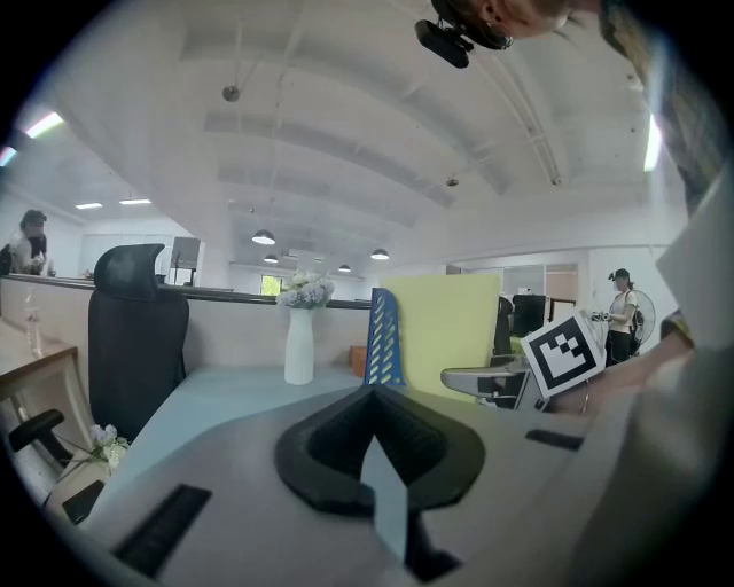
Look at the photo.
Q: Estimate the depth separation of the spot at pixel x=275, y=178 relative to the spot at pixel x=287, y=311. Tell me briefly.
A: Close to 251.3 centimeters.
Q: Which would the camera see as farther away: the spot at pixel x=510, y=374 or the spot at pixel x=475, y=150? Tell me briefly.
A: That's the spot at pixel x=475, y=150.
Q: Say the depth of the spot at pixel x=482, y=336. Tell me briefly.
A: Close to 21.0 centimeters.
